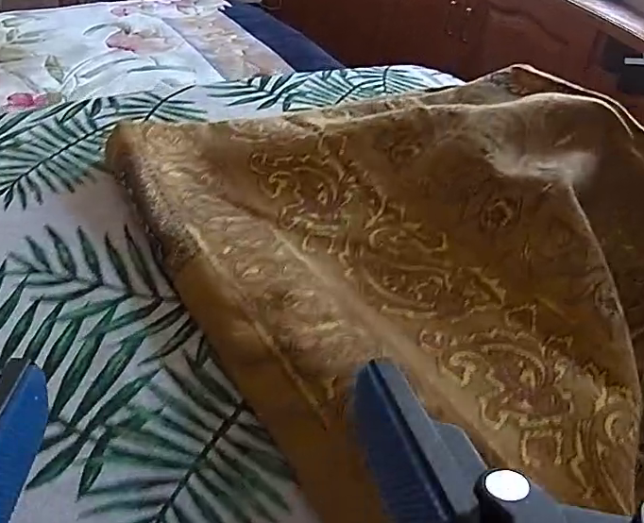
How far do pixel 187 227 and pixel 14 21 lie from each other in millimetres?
1114

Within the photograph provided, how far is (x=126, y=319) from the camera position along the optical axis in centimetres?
21.8

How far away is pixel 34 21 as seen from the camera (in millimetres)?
1062

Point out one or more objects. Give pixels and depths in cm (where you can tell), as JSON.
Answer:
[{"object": "bed", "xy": [120, 427], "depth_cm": 18.5}, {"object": "mustard-gold patterned garment", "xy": [422, 253]}]

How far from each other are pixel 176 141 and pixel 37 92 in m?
0.695

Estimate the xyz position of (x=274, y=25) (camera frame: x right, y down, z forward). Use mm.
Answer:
(-95, -540, 1273)

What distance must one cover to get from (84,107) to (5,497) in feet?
0.992

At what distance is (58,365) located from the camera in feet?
0.644

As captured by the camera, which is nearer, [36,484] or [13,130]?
[36,484]

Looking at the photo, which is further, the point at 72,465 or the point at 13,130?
the point at 13,130

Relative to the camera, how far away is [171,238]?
23.8 cm

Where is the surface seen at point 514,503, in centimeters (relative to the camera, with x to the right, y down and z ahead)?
(2.8, 3.4, 7.5)

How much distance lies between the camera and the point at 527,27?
1.286m

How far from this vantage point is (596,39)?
45.73 inches

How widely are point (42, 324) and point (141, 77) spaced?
82.4 cm

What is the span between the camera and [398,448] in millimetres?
91

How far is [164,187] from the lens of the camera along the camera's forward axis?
10.12 inches

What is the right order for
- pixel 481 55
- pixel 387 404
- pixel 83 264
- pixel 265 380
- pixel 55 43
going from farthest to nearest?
1. pixel 481 55
2. pixel 55 43
3. pixel 83 264
4. pixel 265 380
5. pixel 387 404
